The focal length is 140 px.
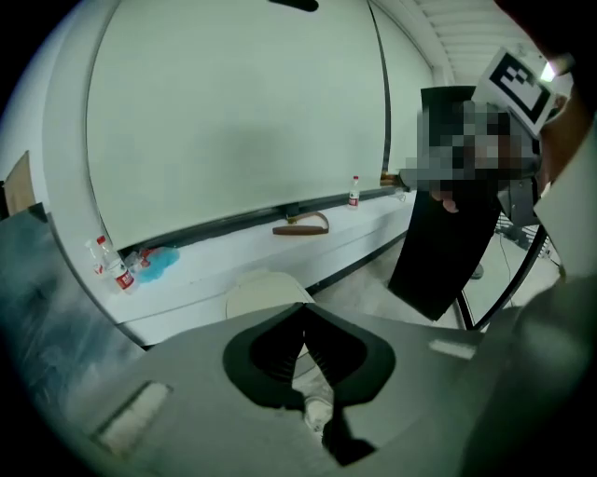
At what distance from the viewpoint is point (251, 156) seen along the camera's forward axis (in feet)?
1.698

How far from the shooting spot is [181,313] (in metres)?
0.405

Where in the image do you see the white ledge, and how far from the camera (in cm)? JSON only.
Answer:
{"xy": [215, 257], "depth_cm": 50.1}

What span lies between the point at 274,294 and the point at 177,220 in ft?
1.626

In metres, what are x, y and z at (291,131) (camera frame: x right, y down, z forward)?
(-0.047, -0.482, 0.551)

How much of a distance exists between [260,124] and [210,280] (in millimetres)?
635

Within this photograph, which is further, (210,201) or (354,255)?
(354,255)

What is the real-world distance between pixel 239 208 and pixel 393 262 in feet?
3.646

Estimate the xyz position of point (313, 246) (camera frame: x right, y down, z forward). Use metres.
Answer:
(0.053, 0.039, 0.603)

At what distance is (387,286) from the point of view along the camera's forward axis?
782mm

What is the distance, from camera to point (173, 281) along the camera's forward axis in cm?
37.9

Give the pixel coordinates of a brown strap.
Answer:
(301,224)

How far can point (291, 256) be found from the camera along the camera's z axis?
0.560m

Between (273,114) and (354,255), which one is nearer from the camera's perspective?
(273,114)

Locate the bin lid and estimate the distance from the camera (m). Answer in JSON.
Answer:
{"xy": [263, 291], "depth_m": 0.347}

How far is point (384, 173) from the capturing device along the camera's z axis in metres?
1.028

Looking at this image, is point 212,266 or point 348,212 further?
point 348,212

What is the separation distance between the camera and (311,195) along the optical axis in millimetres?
749

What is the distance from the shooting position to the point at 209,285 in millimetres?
424

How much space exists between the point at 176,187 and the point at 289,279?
537 millimetres
